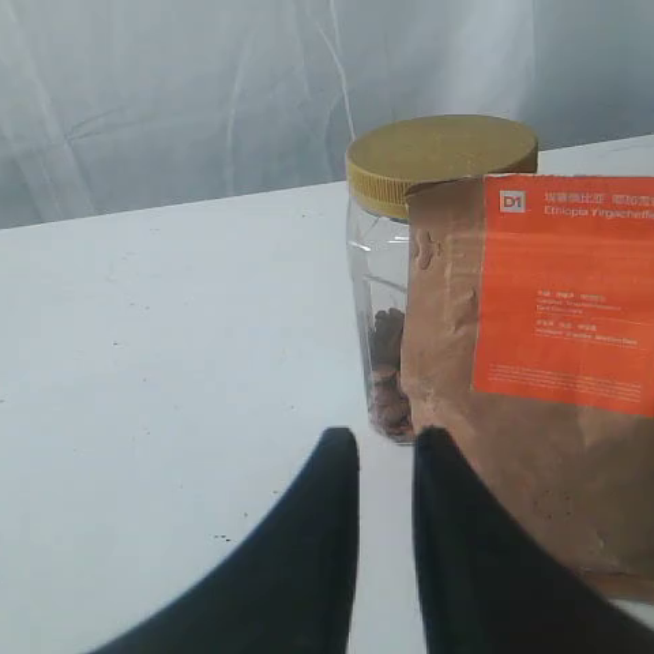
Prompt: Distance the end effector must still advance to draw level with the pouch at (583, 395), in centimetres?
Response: 12.1 centimeters

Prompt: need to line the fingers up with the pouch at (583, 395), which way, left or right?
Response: Right

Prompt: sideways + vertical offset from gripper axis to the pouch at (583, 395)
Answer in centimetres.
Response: Right by 7.5 centimeters, down by 5.1 centimeters

